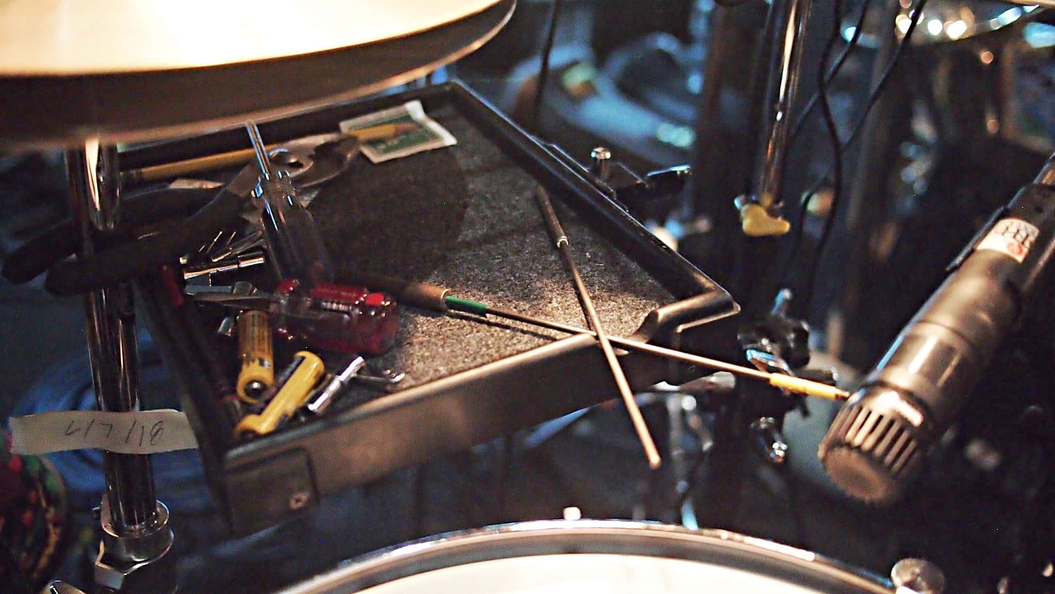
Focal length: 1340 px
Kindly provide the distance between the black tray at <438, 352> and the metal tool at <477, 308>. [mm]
43

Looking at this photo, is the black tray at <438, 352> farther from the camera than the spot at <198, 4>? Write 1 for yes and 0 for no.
1

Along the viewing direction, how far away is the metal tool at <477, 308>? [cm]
81.9

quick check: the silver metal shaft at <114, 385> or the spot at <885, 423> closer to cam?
spot at <885, 423>

